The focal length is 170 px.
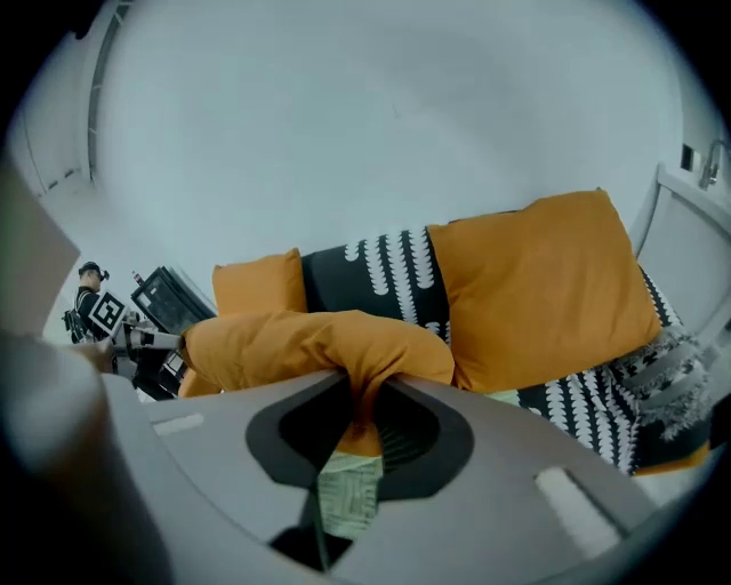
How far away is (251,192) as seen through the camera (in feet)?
1.66

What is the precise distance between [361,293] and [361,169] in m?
0.36

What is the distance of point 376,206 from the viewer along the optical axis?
466mm

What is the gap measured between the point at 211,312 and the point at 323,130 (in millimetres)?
1836

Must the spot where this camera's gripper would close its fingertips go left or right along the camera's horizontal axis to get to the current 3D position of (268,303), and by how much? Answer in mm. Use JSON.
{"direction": "left", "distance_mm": 327}

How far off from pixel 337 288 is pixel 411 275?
247 mm

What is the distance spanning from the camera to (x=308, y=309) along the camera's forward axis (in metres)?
0.66

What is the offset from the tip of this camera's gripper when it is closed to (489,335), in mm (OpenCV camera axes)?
(221, 30, 149)

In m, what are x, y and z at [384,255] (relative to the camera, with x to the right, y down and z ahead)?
(0.054, -0.090, 0.481)

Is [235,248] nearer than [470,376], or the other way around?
[470,376]

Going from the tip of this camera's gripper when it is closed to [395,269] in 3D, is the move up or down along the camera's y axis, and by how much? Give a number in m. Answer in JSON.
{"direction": "up", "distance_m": 0.105}

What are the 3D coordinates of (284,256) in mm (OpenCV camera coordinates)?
(-260, -100, 529)

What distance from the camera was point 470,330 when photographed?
0.28 meters

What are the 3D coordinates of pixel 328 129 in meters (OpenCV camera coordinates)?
(-0.093, -0.403, 0.348)

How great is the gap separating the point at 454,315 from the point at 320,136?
542 millimetres

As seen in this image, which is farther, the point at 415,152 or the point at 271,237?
the point at 271,237

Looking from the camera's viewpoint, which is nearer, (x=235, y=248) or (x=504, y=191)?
(x=504, y=191)

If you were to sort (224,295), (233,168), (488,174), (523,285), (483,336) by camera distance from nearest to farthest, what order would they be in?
(523,285) < (483,336) < (488,174) < (233,168) < (224,295)

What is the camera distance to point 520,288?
0.23 meters

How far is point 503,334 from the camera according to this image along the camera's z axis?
0.786 ft

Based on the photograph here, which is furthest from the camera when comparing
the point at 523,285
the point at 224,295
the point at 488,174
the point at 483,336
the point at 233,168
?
the point at 224,295

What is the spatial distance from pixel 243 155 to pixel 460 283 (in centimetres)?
72.8

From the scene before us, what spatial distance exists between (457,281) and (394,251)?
20.0 centimetres

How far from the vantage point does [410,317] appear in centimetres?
54.5

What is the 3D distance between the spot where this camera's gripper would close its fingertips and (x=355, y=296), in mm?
461

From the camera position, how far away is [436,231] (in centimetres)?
35.9

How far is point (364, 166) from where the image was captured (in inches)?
15.72
